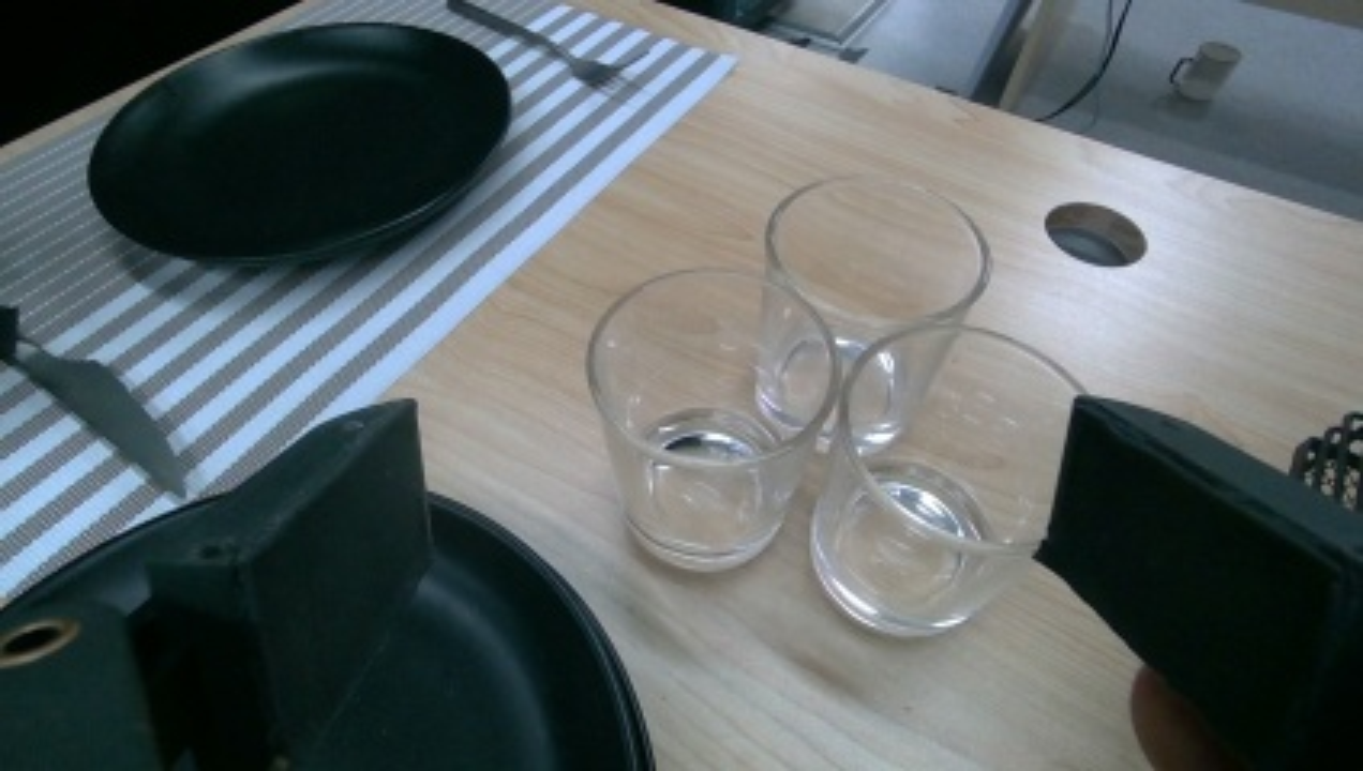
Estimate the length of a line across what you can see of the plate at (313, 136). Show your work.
Physical size ≈ 20.6 cm
Edges: (92, 180), (507, 111)
Apparent size = √((507 − 92)² + (180 − 111)²) = 421 px
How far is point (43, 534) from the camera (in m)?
0.26
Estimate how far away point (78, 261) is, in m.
0.34
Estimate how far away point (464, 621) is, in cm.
22.4
